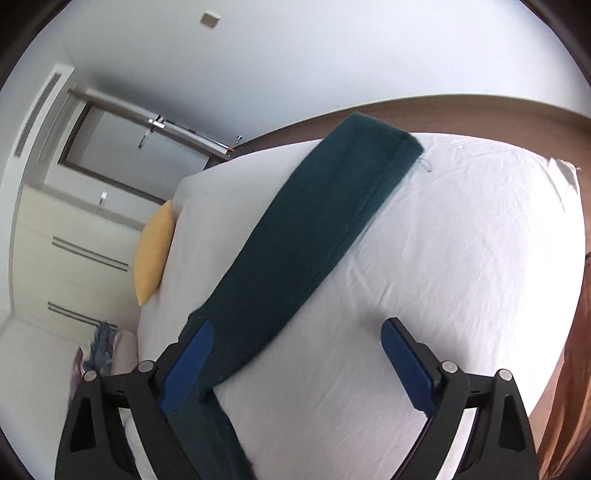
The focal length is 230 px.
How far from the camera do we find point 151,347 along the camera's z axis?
0.792 metres

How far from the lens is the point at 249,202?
0.352 meters

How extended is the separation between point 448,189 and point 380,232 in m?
0.062

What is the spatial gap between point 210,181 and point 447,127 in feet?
2.721

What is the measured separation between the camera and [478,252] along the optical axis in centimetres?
10.2

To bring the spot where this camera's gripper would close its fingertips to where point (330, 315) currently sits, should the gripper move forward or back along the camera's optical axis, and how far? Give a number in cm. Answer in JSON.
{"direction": "forward", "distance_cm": 4.5}

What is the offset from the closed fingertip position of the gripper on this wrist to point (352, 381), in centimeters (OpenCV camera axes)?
(3.7, 5.5, 0.8)

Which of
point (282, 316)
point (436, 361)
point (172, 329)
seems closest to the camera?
point (436, 361)

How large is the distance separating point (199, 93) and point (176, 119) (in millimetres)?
743

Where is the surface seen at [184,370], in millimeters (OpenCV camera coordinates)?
(-46, 48, 75)

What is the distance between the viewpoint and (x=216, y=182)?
1.835 ft

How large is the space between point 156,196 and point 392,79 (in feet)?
10.792

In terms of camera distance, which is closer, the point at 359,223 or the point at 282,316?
the point at 359,223

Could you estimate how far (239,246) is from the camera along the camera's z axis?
1.083 ft

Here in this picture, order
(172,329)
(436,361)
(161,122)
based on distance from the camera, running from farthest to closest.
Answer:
(161,122) > (172,329) > (436,361)

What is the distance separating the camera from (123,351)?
45.31 inches

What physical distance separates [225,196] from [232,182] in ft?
0.114

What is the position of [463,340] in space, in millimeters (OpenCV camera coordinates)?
(92, 49, 94)

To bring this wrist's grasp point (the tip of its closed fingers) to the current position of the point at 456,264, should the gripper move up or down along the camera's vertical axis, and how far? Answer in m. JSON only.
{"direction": "up", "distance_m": 0.029}

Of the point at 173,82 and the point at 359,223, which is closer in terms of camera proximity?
the point at 359,223

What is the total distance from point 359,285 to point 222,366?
0.701 ft

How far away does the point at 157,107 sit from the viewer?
1781 mm

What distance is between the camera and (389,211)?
0.163m

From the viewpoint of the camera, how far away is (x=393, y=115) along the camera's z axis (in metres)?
0.812

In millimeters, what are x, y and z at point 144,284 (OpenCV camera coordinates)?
(-614, 132, 753)

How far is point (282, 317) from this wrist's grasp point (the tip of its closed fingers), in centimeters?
8.7

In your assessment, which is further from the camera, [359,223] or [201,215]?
[201,215]
